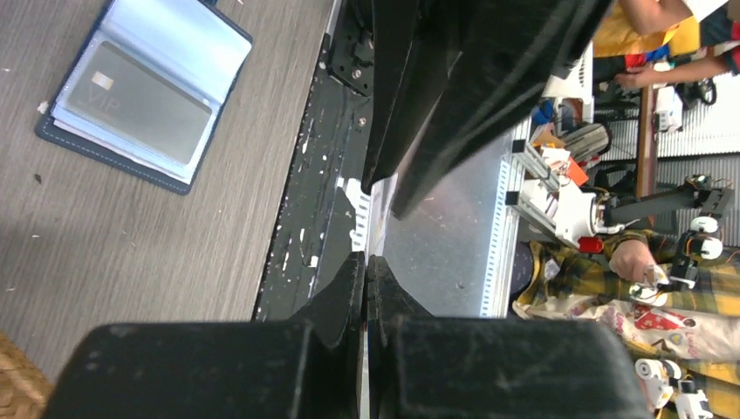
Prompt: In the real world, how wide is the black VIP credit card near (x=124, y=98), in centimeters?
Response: 5.5 cm

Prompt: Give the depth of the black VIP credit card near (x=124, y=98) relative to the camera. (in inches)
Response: 10.5 in

